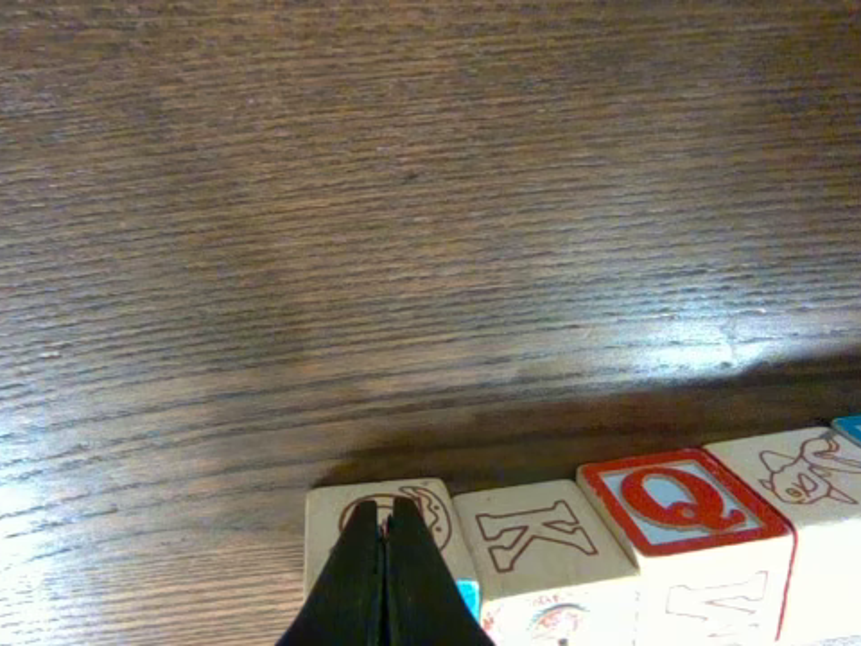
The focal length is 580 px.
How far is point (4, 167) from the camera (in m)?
0.099
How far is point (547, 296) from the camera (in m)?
0.118
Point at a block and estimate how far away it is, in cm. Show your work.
Position in the image: (551, 558)
Edges: (481, 579), (627, 558)
Apparent size = √((627 - 481)² + (579 - 558)²) = 148 px
Real size ≈ 2.7 cm
Depth = focal length × real size / apparent size = 580 × 2.7 / 148 = 10.6 cm
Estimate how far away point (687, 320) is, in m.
0.123
